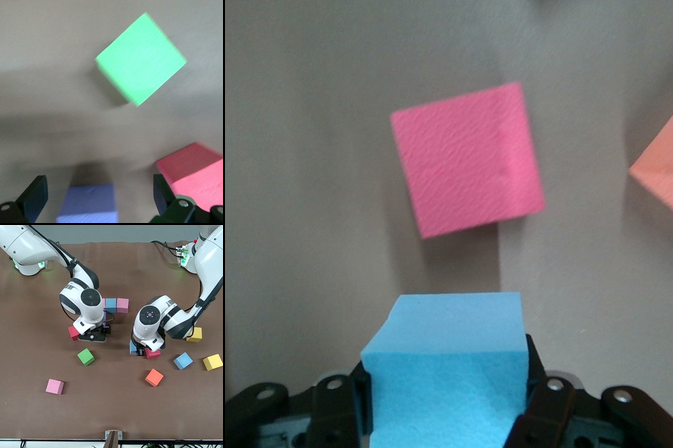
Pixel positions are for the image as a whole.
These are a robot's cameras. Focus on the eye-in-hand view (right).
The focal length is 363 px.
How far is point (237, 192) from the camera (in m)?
0.227
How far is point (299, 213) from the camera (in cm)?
22.9
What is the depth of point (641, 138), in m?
0.221
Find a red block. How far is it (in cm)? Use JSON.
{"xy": [466, 160], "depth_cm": 16.5}
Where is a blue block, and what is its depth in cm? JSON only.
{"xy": [447, 368], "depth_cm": 11.9}
